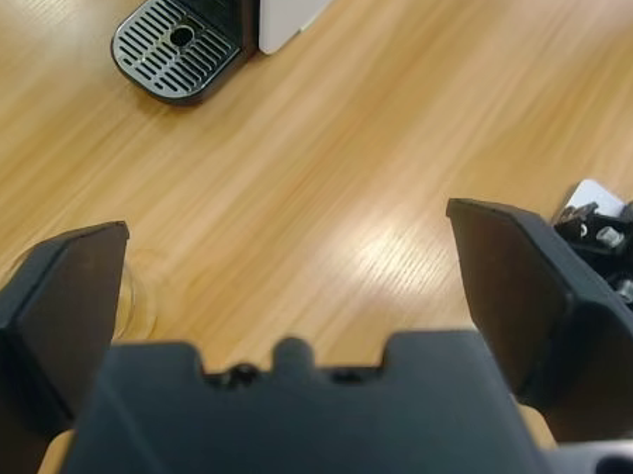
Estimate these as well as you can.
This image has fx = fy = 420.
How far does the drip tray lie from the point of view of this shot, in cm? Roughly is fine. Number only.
32

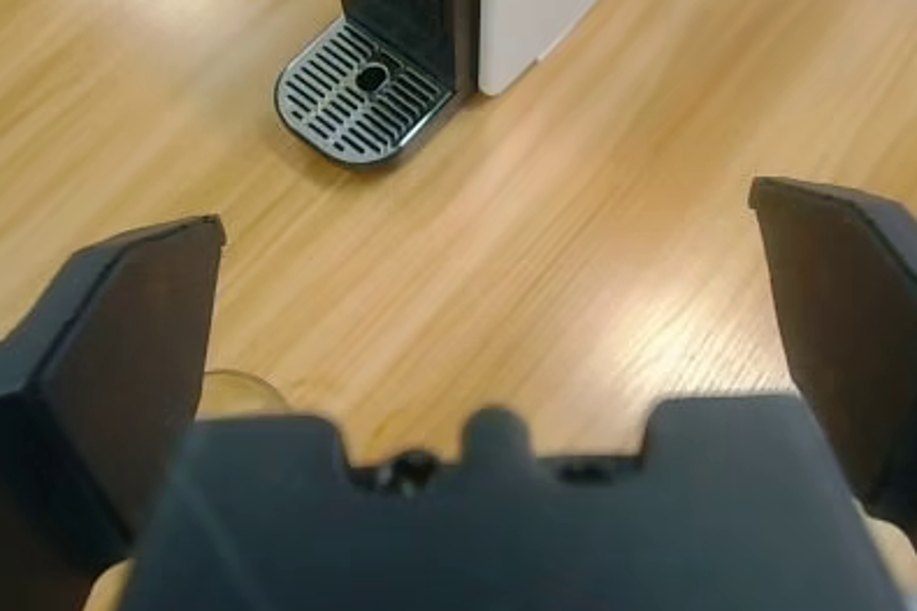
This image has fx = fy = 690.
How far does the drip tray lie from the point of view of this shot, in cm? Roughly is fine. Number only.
38

